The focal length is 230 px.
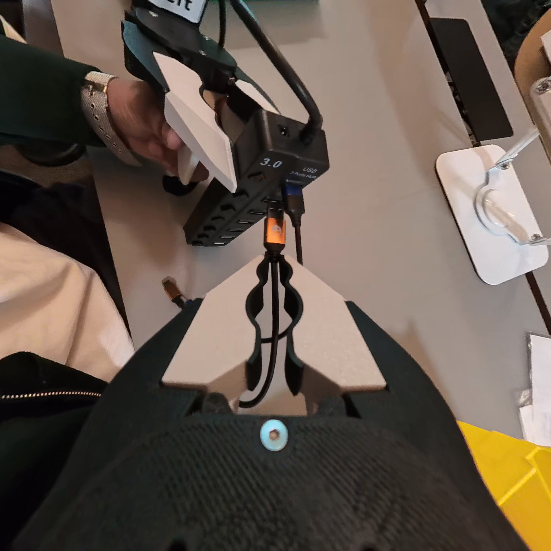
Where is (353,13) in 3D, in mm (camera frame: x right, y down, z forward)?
(132, -440, 389)

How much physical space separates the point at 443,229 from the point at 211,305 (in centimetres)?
40.2

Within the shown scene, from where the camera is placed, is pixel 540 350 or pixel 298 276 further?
pixel 540 350

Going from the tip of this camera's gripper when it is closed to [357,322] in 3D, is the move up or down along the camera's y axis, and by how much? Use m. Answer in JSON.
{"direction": "down", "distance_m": 0.031}

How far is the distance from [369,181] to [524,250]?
295 mm

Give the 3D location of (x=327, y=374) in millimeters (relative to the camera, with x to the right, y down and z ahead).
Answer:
(15, 28, 66)

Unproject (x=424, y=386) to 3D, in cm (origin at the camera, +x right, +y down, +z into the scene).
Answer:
(4.1, 3.0, 6.3)

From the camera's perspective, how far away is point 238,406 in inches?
9.37

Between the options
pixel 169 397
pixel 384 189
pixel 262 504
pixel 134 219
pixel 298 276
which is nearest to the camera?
pixel 262 504

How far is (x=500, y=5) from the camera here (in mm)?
1725

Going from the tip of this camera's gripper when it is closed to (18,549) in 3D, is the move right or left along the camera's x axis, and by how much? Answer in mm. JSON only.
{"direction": "left", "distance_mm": 44}

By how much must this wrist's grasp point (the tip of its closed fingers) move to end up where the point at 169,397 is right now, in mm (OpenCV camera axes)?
(-28, 46, -92)

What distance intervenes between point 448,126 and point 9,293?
62.6 centimetres

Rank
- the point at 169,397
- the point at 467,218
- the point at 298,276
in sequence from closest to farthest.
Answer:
the point at 169,397 → the point at 298,276 → the point at 467,218

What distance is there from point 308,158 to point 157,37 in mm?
132

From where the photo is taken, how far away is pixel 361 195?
0.336 m

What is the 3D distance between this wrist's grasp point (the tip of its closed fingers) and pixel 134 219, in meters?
0.198

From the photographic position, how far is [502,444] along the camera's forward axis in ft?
0.794

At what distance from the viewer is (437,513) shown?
40mm

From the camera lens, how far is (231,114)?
0.181 m

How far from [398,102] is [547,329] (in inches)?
17.34

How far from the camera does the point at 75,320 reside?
25.0 cm

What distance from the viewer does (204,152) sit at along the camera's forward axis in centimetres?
12.7

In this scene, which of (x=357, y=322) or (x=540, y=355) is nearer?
(x=357, y=322)

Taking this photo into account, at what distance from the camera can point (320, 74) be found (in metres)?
0.353

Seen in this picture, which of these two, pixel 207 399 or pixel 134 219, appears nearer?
pixel 207 399

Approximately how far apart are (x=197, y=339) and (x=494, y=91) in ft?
2.239
